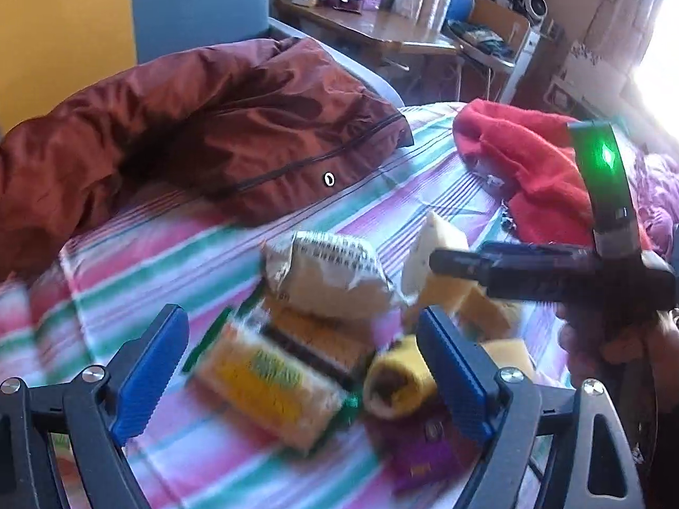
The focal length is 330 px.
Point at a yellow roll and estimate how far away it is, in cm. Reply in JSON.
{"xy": [399, 381], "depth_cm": 17.6}
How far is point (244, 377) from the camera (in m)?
0.185
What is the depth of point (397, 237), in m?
0.327
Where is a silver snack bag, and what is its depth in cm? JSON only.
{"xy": [330, 270], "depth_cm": 21.4}
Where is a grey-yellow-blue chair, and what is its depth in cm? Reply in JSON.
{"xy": [61, 7], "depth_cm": 44.7}
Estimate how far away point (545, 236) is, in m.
0.331
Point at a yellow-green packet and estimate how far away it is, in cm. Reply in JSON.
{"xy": [272, 391], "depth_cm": 18.1}
